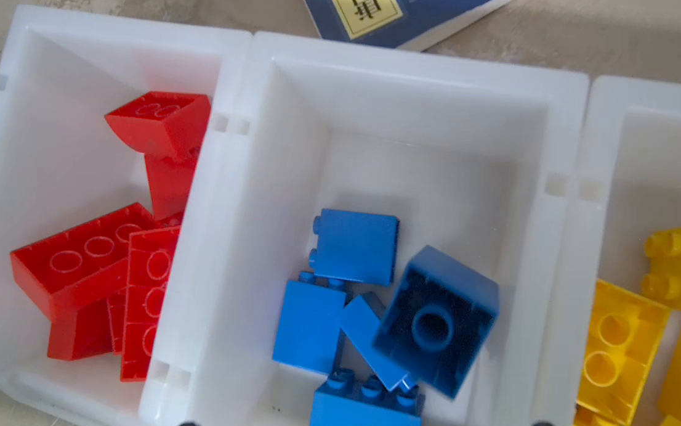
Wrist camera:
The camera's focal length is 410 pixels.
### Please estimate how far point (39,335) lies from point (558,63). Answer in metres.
roughly 0.304 m

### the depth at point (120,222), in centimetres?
Roughly 24.4 cm.

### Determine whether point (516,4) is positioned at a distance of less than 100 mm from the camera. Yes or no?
No

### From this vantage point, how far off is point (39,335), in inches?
About 9.2 in from the camera.

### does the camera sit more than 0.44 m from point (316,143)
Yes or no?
No

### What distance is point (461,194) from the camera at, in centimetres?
The camera is 20.9 cm from point (461,194).

